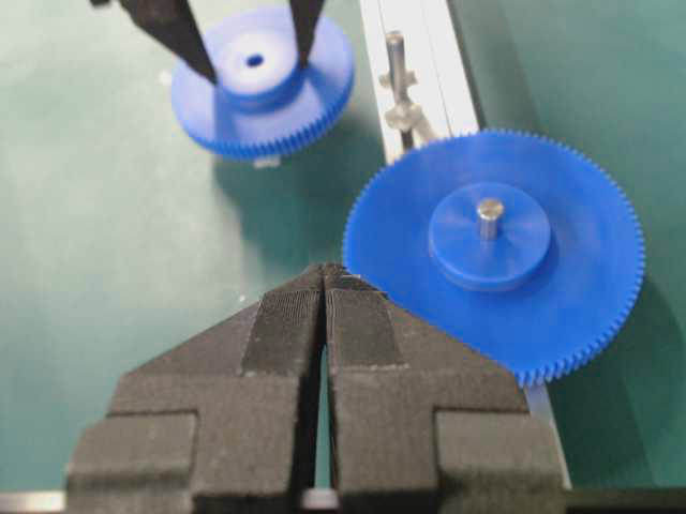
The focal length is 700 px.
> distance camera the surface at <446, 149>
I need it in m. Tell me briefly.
I'd say 0.380 m.
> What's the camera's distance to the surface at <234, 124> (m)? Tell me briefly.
0.398 m, roughly.
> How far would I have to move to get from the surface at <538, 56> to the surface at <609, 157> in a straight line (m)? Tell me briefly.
roughly 0.095 m
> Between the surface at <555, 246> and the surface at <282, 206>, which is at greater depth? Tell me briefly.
The more distant is the surface at <282, 206>.
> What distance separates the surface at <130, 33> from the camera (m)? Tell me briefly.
The camera is 0.544 m from the surface at <130, 33>.
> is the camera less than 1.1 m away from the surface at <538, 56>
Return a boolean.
true
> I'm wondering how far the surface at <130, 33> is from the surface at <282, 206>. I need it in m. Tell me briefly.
Just about 0.219 m.
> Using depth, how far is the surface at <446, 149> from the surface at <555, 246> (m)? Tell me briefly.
About 0.082 m, straight-line.
